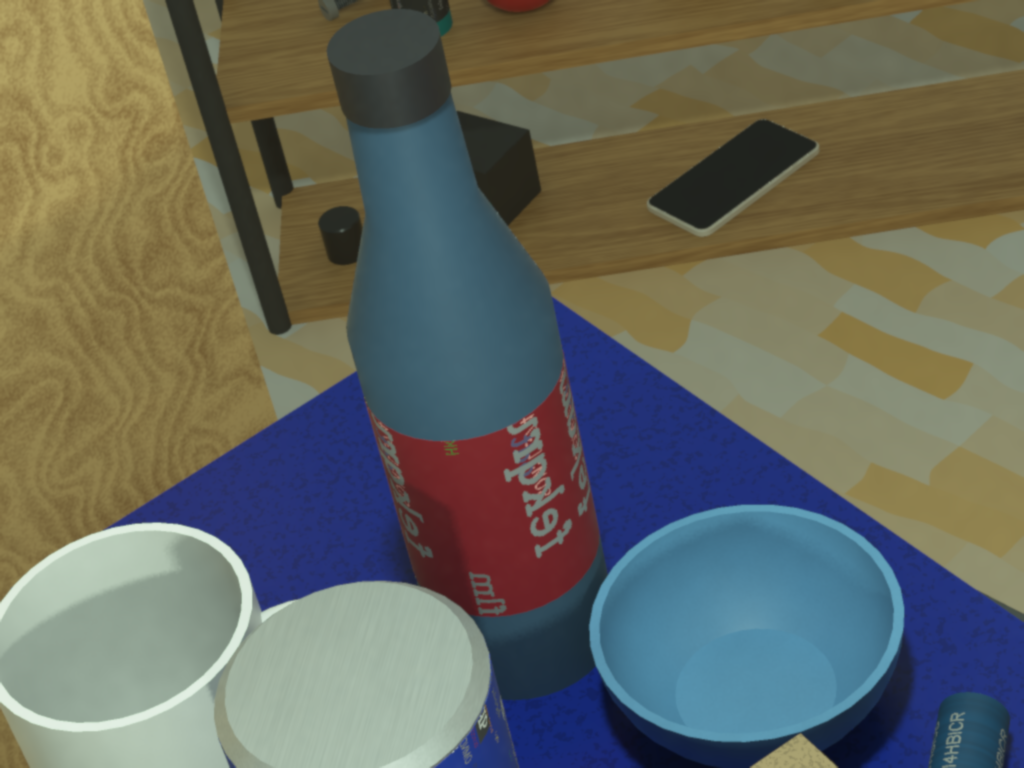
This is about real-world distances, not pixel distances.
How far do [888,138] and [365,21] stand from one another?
1.524 m

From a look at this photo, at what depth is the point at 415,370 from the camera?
0.629m

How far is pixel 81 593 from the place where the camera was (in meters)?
0.689

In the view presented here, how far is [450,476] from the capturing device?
654mm

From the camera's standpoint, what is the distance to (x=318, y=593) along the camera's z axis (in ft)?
2.019

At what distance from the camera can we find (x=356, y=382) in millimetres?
847

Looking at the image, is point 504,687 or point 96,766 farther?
point 504,687

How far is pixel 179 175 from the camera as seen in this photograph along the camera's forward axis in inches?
38.14

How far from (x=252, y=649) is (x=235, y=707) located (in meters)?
0.020

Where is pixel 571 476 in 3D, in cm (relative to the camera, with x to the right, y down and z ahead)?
(1.8, 2.8, 67.6)

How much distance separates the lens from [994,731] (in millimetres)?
658

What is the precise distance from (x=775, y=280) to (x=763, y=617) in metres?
1.271

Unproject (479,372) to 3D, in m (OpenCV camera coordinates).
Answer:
(-0.009, -0.003, 0.629)

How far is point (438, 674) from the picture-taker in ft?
1.925

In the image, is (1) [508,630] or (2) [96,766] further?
(1) [508,630]

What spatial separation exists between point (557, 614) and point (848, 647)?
0.091 metres

